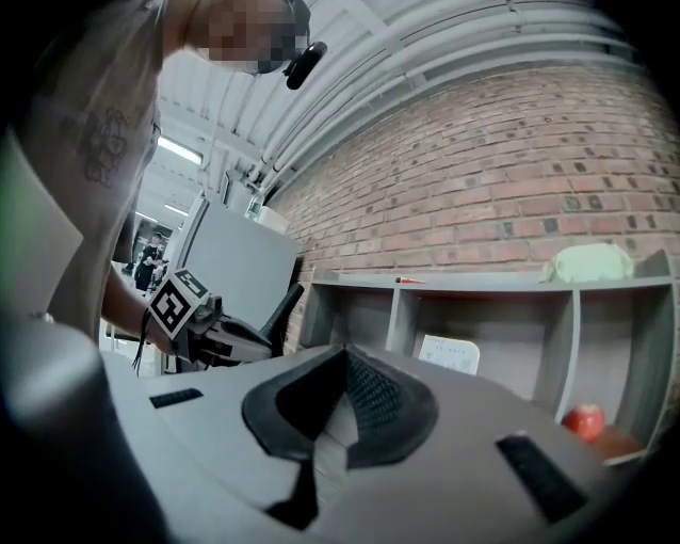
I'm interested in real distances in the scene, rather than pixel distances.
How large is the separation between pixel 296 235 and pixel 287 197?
2.917 ft

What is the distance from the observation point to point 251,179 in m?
1.989

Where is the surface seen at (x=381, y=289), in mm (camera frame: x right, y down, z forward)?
(98, 42, 373)

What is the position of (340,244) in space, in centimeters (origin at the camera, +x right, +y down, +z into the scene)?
(0.2, -12.6, 73.4)

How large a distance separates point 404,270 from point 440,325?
0.194 m

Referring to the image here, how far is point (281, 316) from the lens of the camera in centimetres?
45.6

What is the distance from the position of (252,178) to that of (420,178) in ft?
7.579

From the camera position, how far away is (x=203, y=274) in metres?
0.554

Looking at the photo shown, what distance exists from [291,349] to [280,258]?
0.488 m

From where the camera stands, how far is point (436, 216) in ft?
1.415

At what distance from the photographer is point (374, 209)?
0.636 meters

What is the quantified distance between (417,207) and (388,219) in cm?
11.6

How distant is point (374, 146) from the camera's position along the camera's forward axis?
0.779m

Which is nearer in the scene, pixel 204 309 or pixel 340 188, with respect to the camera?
pixel 204 309

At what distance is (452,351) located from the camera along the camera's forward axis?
0.264m

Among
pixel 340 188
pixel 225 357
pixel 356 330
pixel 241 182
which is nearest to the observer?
pixel 225 357

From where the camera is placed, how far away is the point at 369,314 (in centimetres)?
50.1

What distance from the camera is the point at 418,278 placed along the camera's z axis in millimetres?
427

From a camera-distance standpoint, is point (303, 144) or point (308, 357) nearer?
point (308, 357)

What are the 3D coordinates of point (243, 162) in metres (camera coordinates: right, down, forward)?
(-1.614, -1.795, 2.110)

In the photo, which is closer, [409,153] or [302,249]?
[409,153]

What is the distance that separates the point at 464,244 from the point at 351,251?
0.422 metres

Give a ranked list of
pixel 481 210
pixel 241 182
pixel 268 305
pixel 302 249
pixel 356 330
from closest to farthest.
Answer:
pixel 481 210 < pixel 356 330 < pixel 268 305 < pixel 302 249 < pixel 241 182
